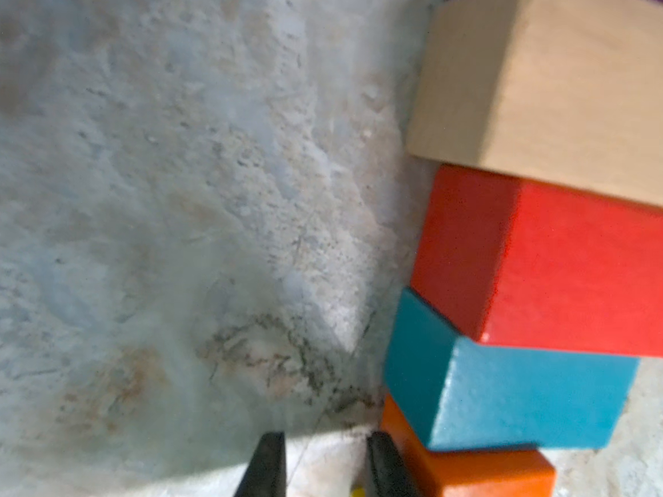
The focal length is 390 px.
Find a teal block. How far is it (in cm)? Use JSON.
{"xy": [476, 395], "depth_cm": 7.9}
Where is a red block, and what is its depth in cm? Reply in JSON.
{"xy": [548, 267], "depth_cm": 6.9}
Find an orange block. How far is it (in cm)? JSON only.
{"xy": [484, 491], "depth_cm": 7.9}
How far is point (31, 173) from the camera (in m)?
0.073
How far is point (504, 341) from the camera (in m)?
0.071
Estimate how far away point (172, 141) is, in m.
0.077
